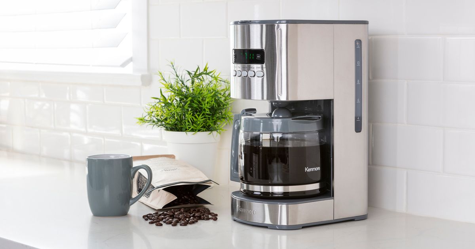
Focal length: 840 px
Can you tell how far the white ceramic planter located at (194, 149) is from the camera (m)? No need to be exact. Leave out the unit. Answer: 1.7
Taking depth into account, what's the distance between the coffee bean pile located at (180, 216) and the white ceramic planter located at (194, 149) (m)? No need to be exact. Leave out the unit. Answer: 0.3
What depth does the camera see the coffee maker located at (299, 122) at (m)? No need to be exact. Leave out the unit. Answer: 1.4
